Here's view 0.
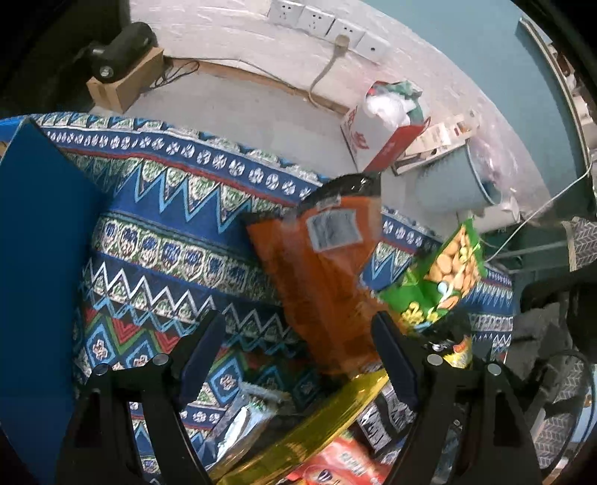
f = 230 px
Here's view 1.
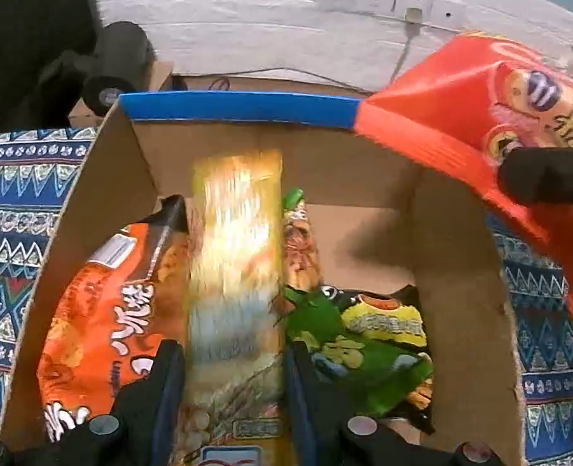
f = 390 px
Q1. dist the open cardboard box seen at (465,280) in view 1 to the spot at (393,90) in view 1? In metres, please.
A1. About 0.127m

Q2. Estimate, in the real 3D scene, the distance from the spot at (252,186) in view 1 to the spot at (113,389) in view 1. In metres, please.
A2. About 0.115m

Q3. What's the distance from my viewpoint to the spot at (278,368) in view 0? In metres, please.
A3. About 0.175m

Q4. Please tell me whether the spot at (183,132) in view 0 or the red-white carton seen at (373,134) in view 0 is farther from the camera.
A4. The red-white carton seen at (373,134) in view 0

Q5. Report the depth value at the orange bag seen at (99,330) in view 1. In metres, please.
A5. About 0.169m

